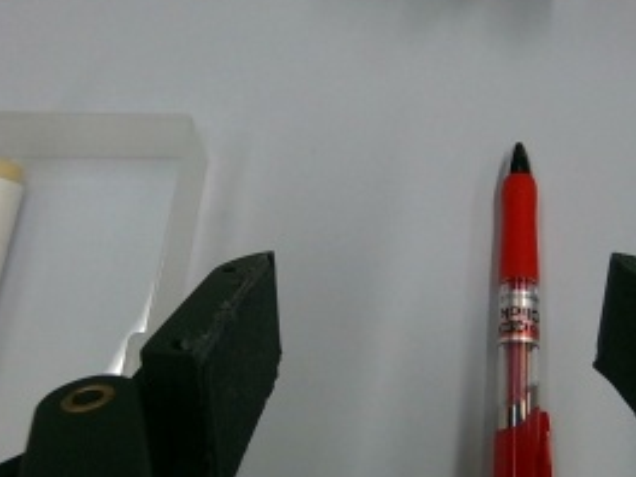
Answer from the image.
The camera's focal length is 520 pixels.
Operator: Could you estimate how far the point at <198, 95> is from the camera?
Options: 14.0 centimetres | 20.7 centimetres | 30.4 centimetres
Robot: 20.7 centimetres
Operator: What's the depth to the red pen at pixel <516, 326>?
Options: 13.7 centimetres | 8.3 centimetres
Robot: 13.7 centimetres
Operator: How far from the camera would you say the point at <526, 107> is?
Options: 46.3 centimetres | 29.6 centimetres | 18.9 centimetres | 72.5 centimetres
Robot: 18.9 centimetres
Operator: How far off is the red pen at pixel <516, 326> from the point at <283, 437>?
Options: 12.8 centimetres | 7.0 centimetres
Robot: 7.0 centimetres
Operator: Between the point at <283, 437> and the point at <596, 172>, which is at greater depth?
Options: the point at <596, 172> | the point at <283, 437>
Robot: the point at <596, 172>
